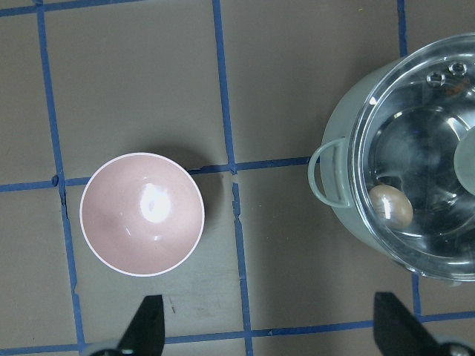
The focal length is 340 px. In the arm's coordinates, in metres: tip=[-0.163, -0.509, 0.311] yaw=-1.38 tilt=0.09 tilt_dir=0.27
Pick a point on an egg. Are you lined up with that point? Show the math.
Egg: pixel (391, 204)
Going straight down, the gripper lands at: (252, 216)
Gap right in the picture ≈ 0.155 m
Gap up in the picture ≈ 0.022 m
Picture right, in the arm's axes = (cos(yaw), sin(yaw)) = (cos(-1.38), sin(-1.38)) = (0.190, -0.982)
Picture up, in the arm's axes = (-sin(yaw), cos(yaw)) = (0.982, 0.190)
Move = gap right × picture right + gap up × picture up = 0.155 × (0.190, -0.982) + 0.022 × (0.982, 0.190) = (0.051, -0.148) m
New position = tip + move = (-0.163, -0.509) + (0.051, -0.148) = (-0.112, -0.657) m
Distance to move = √(0.051² + (-0.148)²) = 0.157 m
Lined up (within 0.02 m)? 0.157 ≥ 0.02, so no
